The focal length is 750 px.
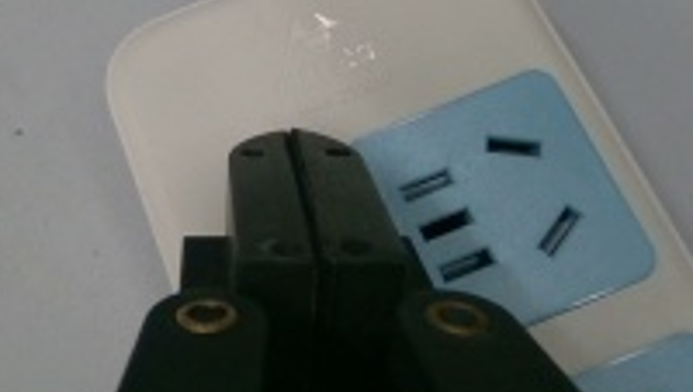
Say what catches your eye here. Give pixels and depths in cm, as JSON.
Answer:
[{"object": "blue socket", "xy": [500, 192], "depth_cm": 11.6}, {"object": "white power strip", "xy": [379, 71], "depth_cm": 12.0}]

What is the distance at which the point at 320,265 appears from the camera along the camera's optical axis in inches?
3.01

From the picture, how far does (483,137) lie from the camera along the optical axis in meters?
0.12

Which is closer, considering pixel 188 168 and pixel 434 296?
pixel 434 296

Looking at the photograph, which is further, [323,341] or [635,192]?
[635,192]

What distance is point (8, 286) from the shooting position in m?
0.13

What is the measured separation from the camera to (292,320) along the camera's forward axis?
7.7cm

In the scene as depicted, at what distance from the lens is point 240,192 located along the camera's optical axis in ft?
0.28

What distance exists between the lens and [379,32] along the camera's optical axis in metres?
0.12

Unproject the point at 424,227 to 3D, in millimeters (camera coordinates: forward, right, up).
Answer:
(114, 11, -4)

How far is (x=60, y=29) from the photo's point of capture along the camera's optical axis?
14.5 centimetres

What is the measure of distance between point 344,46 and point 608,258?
0.05m

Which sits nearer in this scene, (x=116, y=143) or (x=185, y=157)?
(x=185, y=157)

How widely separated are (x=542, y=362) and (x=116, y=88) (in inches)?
3.02

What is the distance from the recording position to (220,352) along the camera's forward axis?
6.6 centimetres

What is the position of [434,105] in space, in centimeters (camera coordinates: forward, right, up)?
(11.9, 1.3, 1.4)

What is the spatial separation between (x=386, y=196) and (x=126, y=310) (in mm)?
52

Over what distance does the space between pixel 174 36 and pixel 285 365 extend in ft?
0.21
